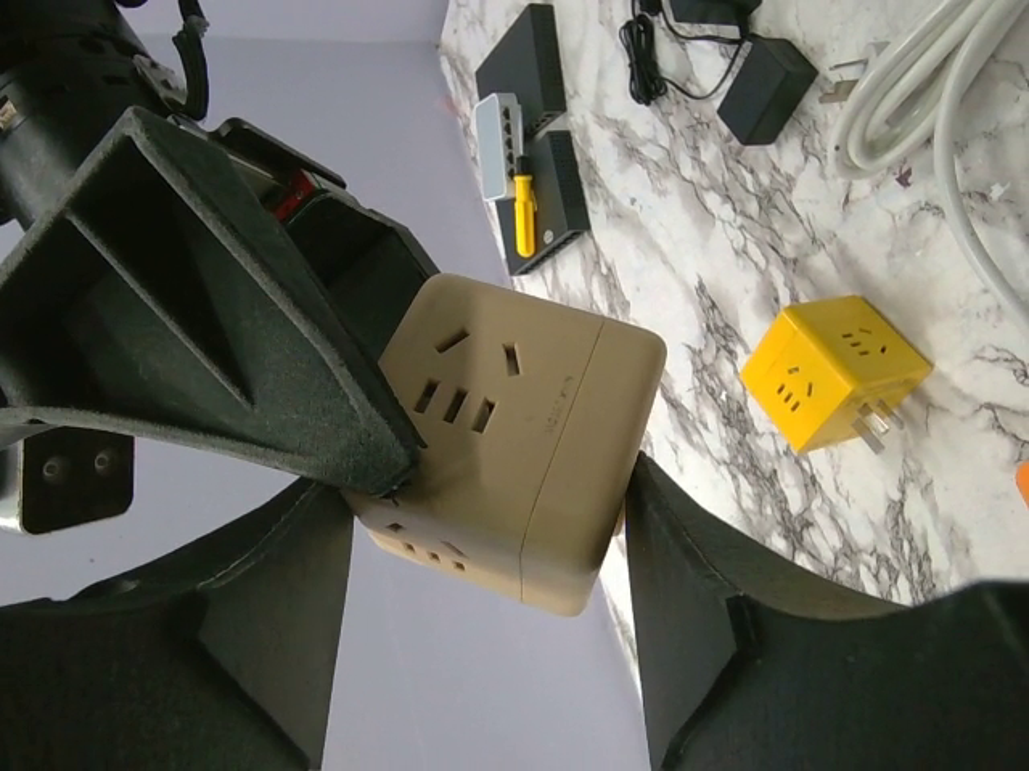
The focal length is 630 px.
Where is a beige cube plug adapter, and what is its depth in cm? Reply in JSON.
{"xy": [526, 392], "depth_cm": 13.0}
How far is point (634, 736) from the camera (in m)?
0.688
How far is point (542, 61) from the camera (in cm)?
59.9
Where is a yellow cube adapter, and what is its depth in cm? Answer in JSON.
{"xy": [830, 373], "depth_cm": 31.2}
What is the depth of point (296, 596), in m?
0.102
